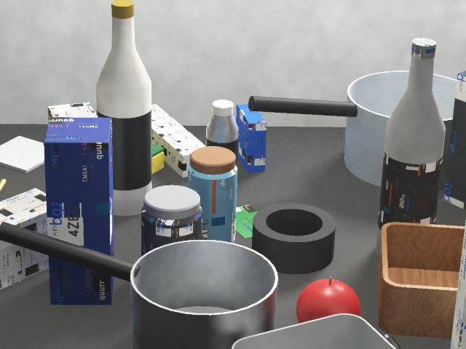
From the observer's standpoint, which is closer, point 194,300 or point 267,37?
point 194,300

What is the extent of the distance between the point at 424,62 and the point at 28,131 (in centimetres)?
73.2

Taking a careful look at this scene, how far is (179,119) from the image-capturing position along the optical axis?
2.328 metres

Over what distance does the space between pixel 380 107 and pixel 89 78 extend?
1.829 feet

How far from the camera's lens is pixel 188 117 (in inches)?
91.61

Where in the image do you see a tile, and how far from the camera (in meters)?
(22, 154), 1.960 meters

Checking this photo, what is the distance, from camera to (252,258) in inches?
60.09

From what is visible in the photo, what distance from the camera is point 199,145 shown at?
1926 mm

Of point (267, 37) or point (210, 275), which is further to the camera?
point (267, 37)

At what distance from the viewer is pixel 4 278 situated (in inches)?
63.28

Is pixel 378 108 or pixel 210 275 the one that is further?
pixel 378 108

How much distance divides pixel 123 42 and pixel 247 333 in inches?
19.00

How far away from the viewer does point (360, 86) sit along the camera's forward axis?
198.6 centimetres

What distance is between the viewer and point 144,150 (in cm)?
176.8

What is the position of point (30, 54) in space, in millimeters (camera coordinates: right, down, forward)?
(-360, -214, 2262)

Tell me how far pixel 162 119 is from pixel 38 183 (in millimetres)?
240

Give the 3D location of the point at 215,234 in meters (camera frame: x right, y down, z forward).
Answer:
(-0.024, 0.079, 1.686)

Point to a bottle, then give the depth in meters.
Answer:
(127, 113), 1.728 meters

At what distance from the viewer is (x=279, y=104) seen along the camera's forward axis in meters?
1.835
